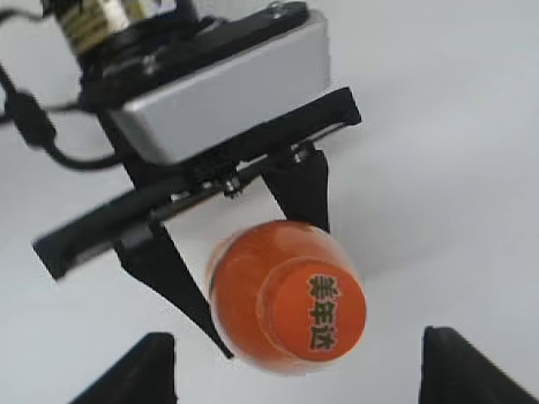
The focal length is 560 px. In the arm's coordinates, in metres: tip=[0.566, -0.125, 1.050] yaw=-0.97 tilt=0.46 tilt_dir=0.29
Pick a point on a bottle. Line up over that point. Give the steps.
Bottle: at (289, 308)
Going straight down, the gripper lands at: (277, 342)
Gap right in the image ≈ 0.003 m
Gap up in the image ≈ 0.010 m
Image right, in the arm's axes = (cos(yaw), sin(yaw)) = (cos(-0.97), sin(-0.97)) = (0.565, -0.825)
Image up, in the arm's axes = (-sin(yaw), cos(yaw)) = (0.825, 0.565)
Move = gap right × image right + gap up × image up = 0.003 × (0.565, -0.825) + 0.010 × (0.825, 0.565) = (0.010, 0.003) m
Target = tip + move = (0.566, -0.125) + (0.010, 0.003) = (0.576, -0.122) m
Length of the move = √(0.010² + 0.003²) = 0.010 m
Lined up to begin with (within 0.02 m)? 0.010 < 0.02, so yes
